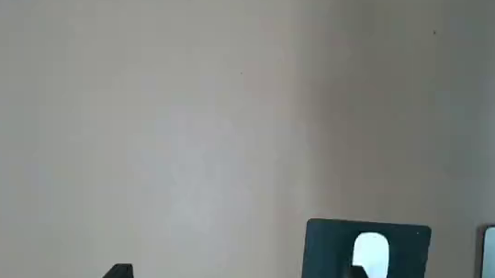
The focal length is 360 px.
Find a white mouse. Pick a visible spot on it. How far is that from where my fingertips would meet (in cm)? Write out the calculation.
Where the fingertips would meet: at (241, 270), depth ≈ 15.6 cm
White mouse: at (372, 246), depth ≈ 58.3 cm
Ahead = object depth - fingertip depth = 58.3 - 15.6 = 42.7 cm
Right of the fingertips ≈ 19.2 cm
Down from the fingertips ≈ 10.0 cm
Distance = √(ahead² + right² + down²) = √(42.7² + 19.2² + 10.0²) = 47.9 cm
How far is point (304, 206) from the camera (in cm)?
58.9
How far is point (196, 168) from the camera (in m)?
0.583
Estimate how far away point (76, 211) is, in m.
0.601
